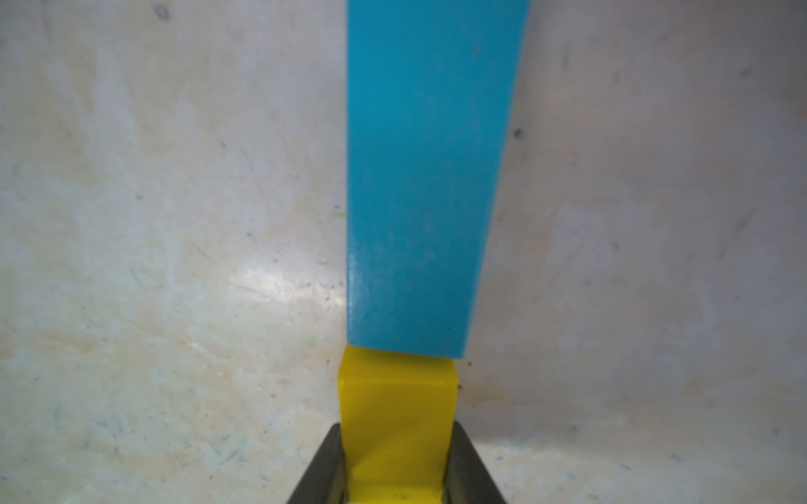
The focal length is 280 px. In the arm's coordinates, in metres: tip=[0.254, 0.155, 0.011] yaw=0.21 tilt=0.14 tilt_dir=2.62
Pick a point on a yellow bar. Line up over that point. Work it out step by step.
Yellow bar: pixel (396, 389)
Going straight down, the gripper lands at: (400, 429)
Gap right in the picture ≈ 0.001 m
Gap up in the picture ≈ 0.032 m
Picture right, in the arm's axes = (cos(yaw), sin(yaw)) = (cos(0.21), sin(0.21)) = (0.978, 0.208)
Picture up, in the arm's axes = (-sin(yaw), cos(yaw)) = (-0.208, 0.978)
Move = gap right * picture right + gap up * picture up = 0.001 * (0.978, 0.208) + 0.032 * (-0.208, 0.978) = (-0.006, 0.032) m
Goal = tip + move = (0.254, 0.155) + (-0.006, 0.032) = (0.248, 0.187) m
Length of the move = sqrt((-0.006)^2 + 0.032^2) = 0.033 m
Lined up already (within 0.02 m)? 0.033 >= 0.02, so no
